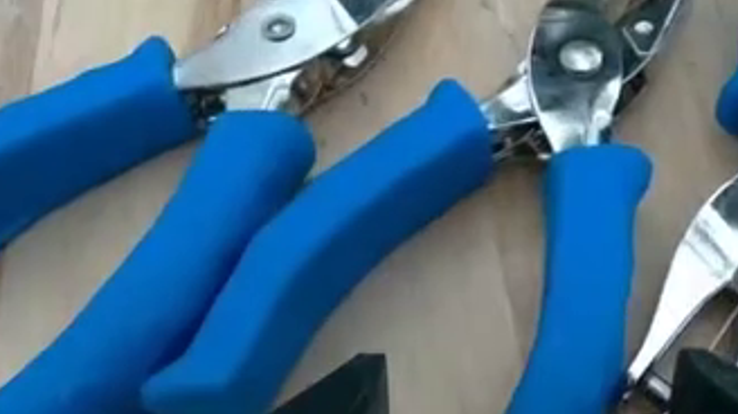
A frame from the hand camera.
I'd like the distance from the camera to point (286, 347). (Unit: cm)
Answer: 13 cm
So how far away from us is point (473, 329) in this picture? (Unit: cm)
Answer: 13 cm
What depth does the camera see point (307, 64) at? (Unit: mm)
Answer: 153 mm
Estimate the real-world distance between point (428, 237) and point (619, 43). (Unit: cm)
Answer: 5 cm
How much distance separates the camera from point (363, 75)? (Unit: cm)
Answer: 16 cm
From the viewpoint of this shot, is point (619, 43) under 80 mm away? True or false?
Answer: false
